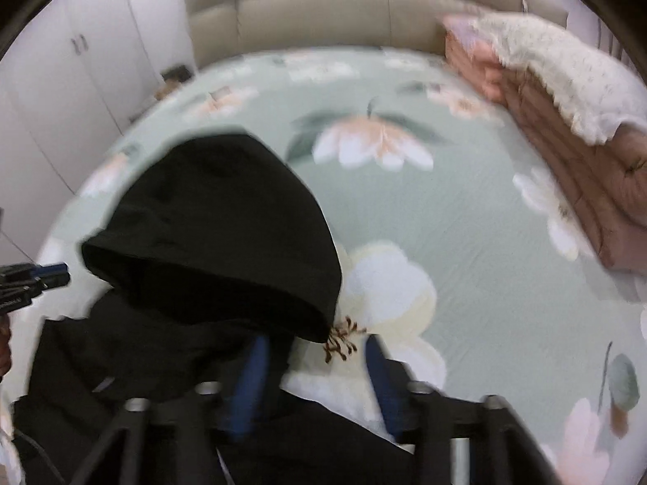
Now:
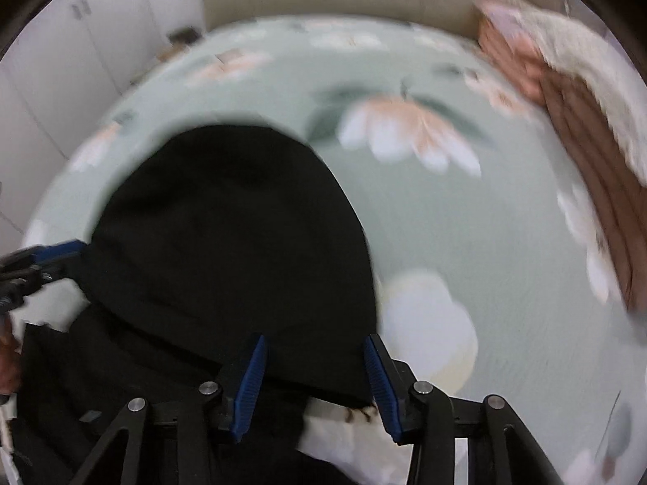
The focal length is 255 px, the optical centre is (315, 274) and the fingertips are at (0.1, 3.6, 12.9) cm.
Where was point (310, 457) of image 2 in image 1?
[297, 396]
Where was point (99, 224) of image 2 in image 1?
[108, 227]
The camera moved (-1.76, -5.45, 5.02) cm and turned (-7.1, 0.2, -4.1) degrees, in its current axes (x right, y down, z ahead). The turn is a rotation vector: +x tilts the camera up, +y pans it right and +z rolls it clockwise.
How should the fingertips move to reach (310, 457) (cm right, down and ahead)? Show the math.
Match in image 1: (297, 396)
Lens distortion: too large to triangulate
Depth by eye: about 13.6 cm
Right of the camera: about -0.3 cm
Down from the camera: about 12.0 cm
From the fingertips = (right, down, depth) - fingertips = (-0.3, 12.0, 13.6) - (0.1, 3.6, 12.9) = (-0.4, 8.4, 0.7) cm
Between the fingers? no
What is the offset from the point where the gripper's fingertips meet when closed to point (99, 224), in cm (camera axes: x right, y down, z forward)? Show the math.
Match in image 1: (108, 227)
Lens distortion: too large to triangulate
Depth by eye: about 15.9 cm
Right of the camera: about -18.9 cm
Down from the camera: about -4.3 cm
From the fingertips = (right, down, depth) - fingertips = (-18.9, -4.3, 15.9) - (0.1, 3.6, 12.9) = (-19.0, -7.9, 3.0) cm
Between the fingers? no
